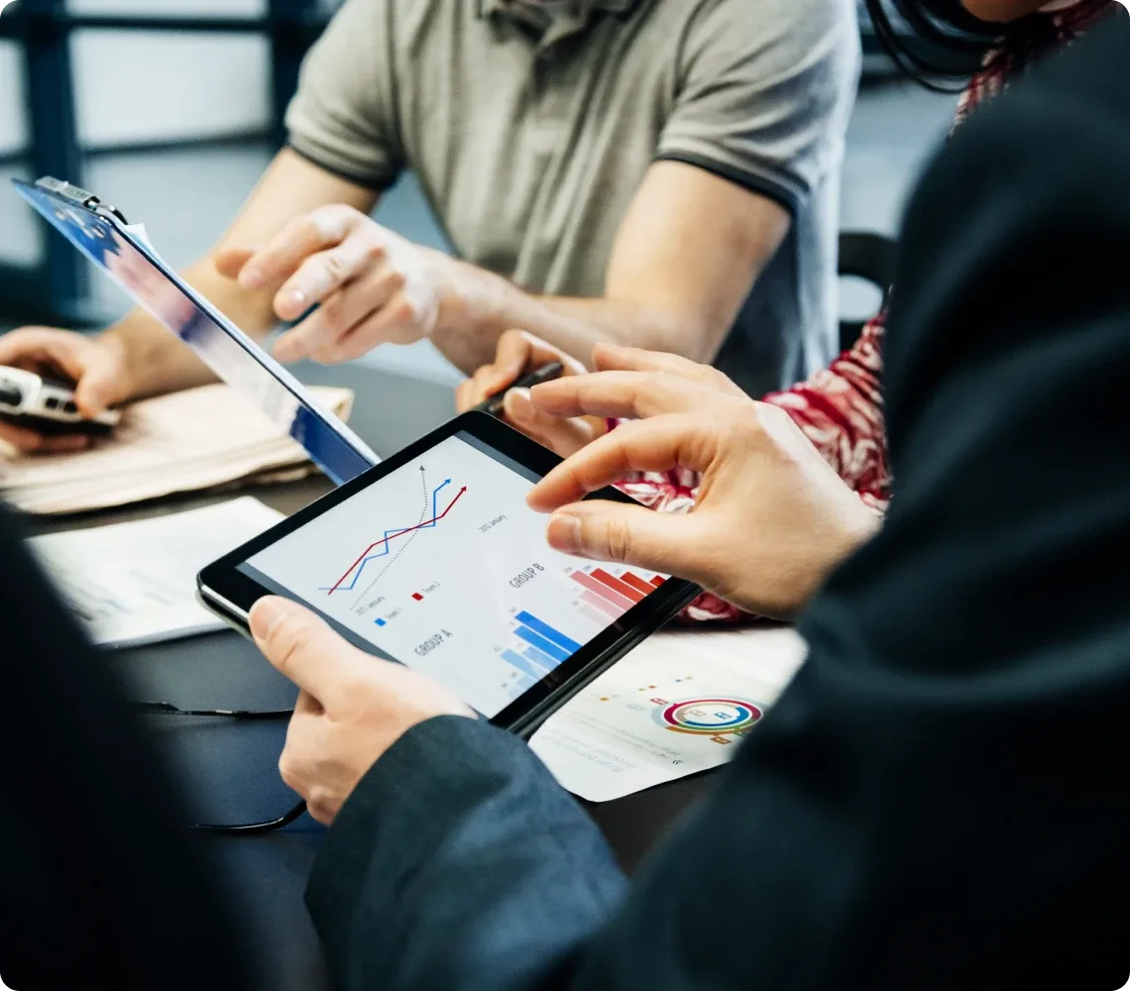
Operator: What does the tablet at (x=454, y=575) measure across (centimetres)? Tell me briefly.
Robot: For the tablet at (x=454, y=575), the width is 12.6cm.
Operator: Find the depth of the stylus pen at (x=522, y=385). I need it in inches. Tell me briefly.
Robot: Relative to the camera, the stylus pen at (x=522, y=385) sits at a depth of 42.6in.
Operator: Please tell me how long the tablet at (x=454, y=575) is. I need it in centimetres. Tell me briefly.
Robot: The longest side of the tablet at (x=454, y=575) is approximately 22.0cm.
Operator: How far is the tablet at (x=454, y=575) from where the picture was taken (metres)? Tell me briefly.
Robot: From where the picture was taken, the tablet at (x=454, y=575) is about 0.869m away.
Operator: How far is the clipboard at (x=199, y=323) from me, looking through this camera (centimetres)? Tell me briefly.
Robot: Looking through the camera, the clipboard at (x=199, y=323) is about 96.3cm away.
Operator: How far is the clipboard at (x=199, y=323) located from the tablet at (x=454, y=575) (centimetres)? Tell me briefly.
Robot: The tablet at (x=454, y=575) lies at a distance from the clipboard at (x=199, y=323) of about 21.4cm.
